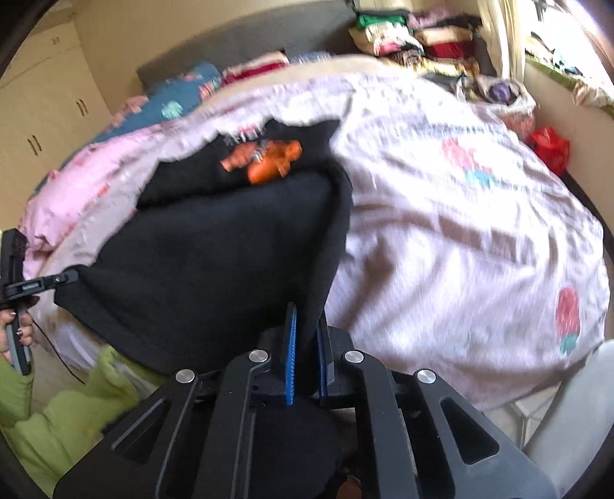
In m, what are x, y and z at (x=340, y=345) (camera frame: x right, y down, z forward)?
(0.013, 0.036, 0.084)

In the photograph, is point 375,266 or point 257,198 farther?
point 257,198

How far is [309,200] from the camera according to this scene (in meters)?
0.25

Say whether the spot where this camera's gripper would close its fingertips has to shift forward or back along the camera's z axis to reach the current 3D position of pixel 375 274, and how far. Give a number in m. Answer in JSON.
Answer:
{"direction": "forward", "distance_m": 0.062}

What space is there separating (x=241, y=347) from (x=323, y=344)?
0.12 meters

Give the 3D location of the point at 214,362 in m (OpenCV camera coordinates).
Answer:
(-0.076, 0.093, 0.172)

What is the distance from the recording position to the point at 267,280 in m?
0.21

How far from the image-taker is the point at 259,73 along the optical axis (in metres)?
1.34

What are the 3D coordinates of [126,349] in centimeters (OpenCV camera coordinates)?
(-19.2, 10.5, 18.3)

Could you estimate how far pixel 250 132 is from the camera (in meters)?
0.45

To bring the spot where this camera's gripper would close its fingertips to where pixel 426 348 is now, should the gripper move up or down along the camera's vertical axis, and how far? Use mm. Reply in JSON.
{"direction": "down", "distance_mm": 33}

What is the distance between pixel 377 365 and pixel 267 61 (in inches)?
78.03

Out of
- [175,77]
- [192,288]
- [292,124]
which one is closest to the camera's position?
[192,288]

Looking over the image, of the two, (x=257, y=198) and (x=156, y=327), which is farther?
(x=257, y=198)

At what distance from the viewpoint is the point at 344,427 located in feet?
0.46

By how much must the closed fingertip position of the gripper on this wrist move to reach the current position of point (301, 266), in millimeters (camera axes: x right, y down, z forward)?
(-4, -23, 79)

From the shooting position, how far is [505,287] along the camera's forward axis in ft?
0.49

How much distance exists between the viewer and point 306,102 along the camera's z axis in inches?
21.25

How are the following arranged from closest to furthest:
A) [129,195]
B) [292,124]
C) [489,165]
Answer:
[489,165], [292,124], [129,195]

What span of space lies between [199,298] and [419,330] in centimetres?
20.0

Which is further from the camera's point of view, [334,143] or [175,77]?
[175,77]

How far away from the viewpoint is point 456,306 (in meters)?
0.16

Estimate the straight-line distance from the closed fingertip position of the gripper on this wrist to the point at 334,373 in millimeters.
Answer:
59

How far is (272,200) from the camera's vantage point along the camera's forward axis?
10.53 inches

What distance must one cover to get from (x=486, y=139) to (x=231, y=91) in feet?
4.29

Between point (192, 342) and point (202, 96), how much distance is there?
144.9 centimetres

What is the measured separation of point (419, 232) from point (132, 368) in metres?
0.31
